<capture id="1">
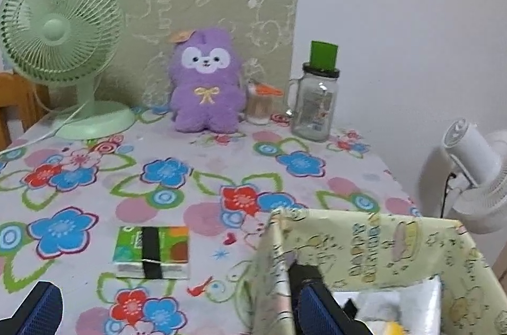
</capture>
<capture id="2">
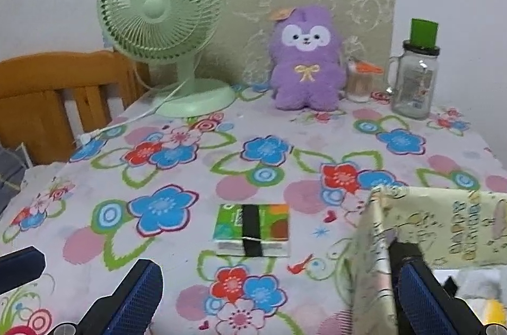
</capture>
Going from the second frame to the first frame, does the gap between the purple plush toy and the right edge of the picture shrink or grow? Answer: grow
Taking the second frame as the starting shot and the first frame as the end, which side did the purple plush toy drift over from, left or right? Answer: right
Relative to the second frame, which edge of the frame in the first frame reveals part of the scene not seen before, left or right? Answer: right
